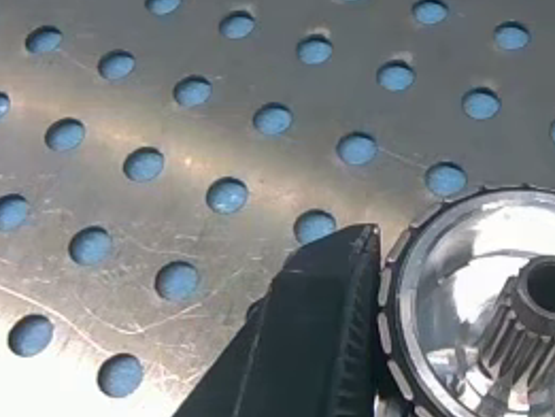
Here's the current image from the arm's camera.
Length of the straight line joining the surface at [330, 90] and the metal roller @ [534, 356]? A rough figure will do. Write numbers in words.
Three inches.
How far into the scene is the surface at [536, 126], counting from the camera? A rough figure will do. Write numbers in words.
Five inches.
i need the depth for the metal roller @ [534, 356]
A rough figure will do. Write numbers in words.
Three inches.
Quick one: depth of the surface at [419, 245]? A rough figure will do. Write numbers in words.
Four inches.
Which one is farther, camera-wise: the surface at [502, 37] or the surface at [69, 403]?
The surface at [502, 37].
